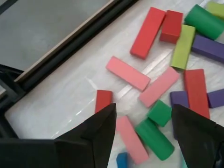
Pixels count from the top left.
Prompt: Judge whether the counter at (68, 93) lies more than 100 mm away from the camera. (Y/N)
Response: Y.

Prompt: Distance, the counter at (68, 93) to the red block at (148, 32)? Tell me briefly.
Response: Just about 176 mm.

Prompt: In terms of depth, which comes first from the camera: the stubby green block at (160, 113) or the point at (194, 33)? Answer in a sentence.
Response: The stubby green block at (160, 113) sits closer.

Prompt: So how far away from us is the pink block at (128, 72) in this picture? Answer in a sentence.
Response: It's 249 mm away.

